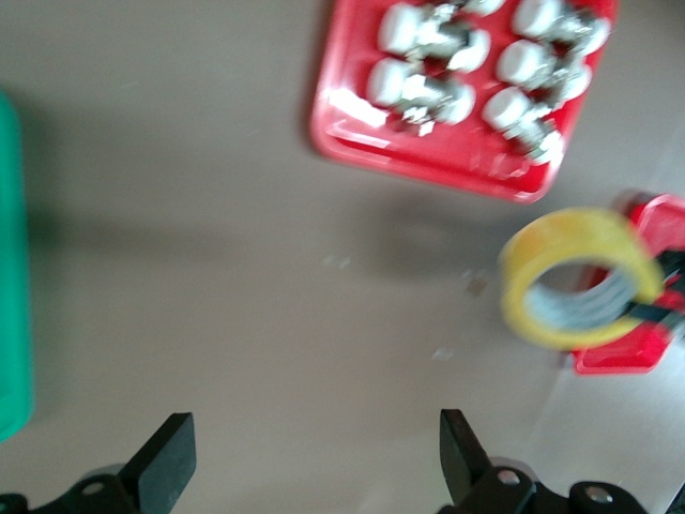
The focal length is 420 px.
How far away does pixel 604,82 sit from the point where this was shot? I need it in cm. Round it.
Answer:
55 cm
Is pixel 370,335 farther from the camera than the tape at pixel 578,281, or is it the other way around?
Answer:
the tape at pixel 578,281
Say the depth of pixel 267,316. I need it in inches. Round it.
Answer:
19 in
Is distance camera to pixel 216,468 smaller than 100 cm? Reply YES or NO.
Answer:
YES
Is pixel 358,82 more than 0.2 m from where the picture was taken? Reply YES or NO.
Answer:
YES
